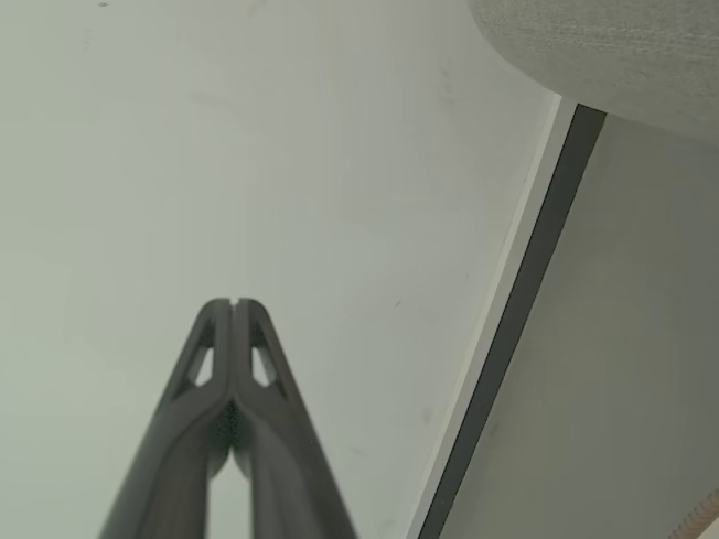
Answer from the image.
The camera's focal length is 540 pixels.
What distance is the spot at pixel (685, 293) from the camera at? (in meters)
The range from the camera to the spot at pixel (685, 293) is 0.618 meters.
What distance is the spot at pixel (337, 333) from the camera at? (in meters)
The range from the camera to the spot at pixel (337, 333) is 0.756 meters.
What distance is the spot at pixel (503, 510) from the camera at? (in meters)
The range from the camera to the spot at pixel (503, 510) is 0.862 meters.
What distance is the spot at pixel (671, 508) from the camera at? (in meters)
The range from the camera to the spot at pixel (671, 508) is 0.607 meters.
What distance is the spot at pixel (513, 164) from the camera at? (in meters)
The range from the camera to the spot at pixel (513, 164) is 0.717 meters.
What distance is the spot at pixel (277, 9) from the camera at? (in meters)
The range from the camera to the spot at pixel (277, 9) is 0.566 meters.
